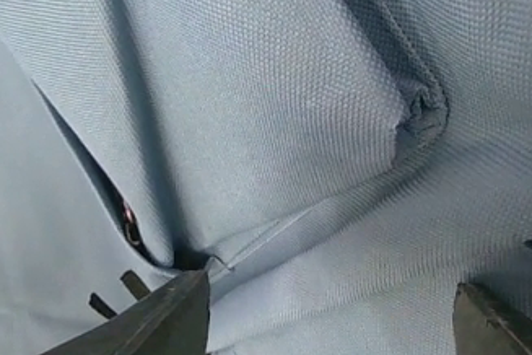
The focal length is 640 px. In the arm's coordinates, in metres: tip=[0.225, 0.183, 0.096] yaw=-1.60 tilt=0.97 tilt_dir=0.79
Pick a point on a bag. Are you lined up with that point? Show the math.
Bag: pixel (347, 70)
Where the gripper would land if lowered vertically: (366, 281)
Offset right in the picture: about 0.009 m (measured parallel to the ground, though from here the point appears left of the landing spot)
Offset up in the picture: about 0.052 m
Picture right, in the arm's axes = (cos(yaw), sin(yaw)) = (cos(-1.60), sin(-1.60)) = (-0.029, -1.000)
Picture up, in the arm's axes = (-sin(yaw), cos(yaw)) = (1.000, -0.029)
Move = offset right * picture right + offset up * picture up = 0.009 * (-0.029, -1.000) + 0.052 * (1.000, -0.029) = (0.052, -0.011) m
New position = tip + move = (0.225, 0.183) + (0.052, -0.011) = (0.277, 0.172) m
Distance to move = sqrt(0.052^2 + (-0.011)^2) = 0.053 m
Lined up (within 0.02 m)? 0.053 >= 0.02, so no
